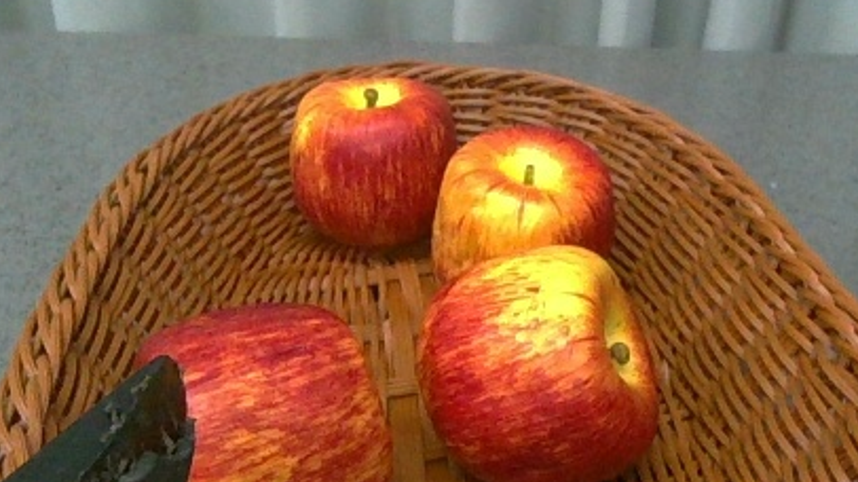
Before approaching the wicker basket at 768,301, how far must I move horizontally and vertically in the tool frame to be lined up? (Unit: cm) 9.5 cm right, then 9.8 cm down
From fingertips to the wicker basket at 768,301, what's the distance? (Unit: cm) 19.5 cm
